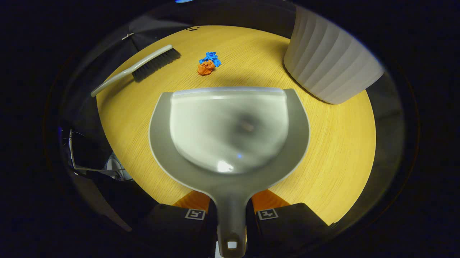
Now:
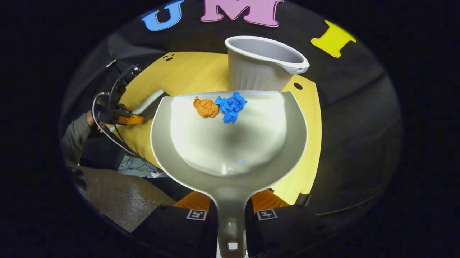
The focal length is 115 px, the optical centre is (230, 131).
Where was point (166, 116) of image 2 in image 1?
moved
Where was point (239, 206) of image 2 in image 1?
on the gripper
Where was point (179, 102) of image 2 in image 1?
moved
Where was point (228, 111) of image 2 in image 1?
moved
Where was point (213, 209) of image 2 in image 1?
on the gripper
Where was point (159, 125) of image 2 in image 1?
moved
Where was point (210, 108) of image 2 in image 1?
moved
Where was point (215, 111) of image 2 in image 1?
moved
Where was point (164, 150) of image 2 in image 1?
moved
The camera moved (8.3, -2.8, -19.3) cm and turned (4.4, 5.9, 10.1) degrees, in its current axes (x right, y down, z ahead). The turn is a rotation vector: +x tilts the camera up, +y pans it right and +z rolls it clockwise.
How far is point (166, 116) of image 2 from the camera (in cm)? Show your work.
In image 1: it moved, so can't triangulate
Depth by eye ≈ 16.2 cm
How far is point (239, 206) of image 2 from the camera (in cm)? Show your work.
In image 1: it moves with the camera, so can't triangulate
Depth by eye ≈ 8.3 cm
